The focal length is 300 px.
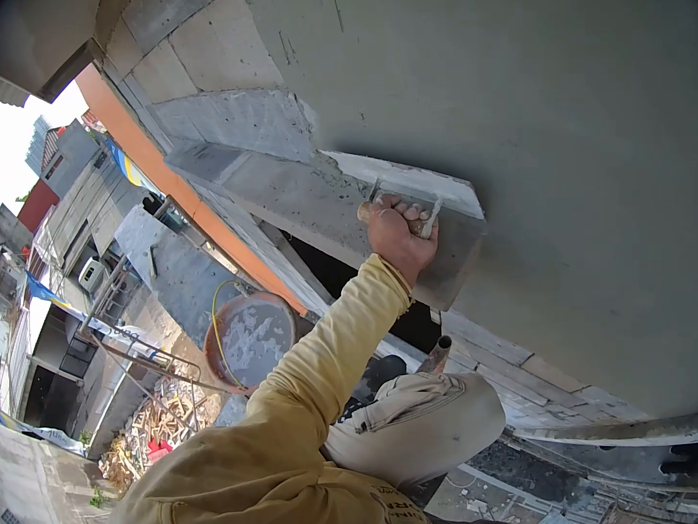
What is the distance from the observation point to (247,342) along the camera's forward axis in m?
0.712

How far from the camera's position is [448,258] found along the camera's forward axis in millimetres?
406

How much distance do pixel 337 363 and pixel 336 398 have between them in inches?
1.72

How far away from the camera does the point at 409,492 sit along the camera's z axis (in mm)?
548

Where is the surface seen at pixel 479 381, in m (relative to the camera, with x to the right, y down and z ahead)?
(0.184, 0.171, 0.370)

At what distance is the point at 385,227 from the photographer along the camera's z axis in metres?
0.355

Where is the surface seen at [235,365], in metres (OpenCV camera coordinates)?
(-0.296, 0.264, 0.694)

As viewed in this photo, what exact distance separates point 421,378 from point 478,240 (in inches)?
8.76

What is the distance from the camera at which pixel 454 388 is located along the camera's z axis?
1.186 feet

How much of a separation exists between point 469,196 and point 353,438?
37.3cm

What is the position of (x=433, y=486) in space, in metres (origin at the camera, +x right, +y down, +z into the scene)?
(0.190, 0.535, 0.535)

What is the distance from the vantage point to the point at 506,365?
84.3 centimetres

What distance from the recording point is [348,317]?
1.068ft

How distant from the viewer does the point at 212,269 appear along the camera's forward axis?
1.111 meters

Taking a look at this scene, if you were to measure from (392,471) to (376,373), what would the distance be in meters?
0.340

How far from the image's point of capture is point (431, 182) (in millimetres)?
358
